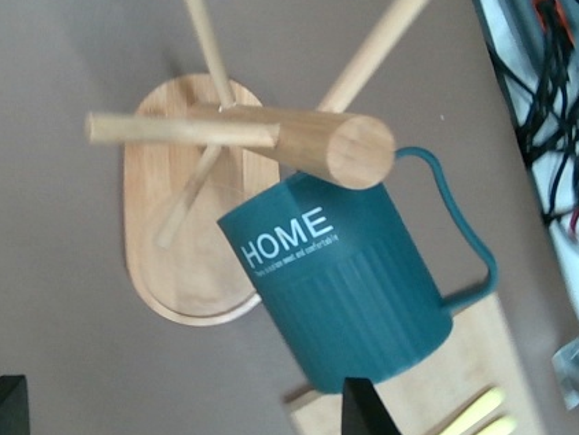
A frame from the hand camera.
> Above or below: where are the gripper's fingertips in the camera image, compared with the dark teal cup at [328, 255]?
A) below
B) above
A) below
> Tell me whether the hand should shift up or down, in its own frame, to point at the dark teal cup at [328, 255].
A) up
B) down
A) up
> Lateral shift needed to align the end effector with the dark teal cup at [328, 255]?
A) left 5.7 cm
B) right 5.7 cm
B) right 5.7 cm
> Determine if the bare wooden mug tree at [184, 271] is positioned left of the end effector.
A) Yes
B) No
A) Yes
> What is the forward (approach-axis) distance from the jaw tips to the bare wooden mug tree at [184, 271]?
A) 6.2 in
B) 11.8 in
B) 11.8 in
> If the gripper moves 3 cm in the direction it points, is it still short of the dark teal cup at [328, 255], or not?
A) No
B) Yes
B) Yes
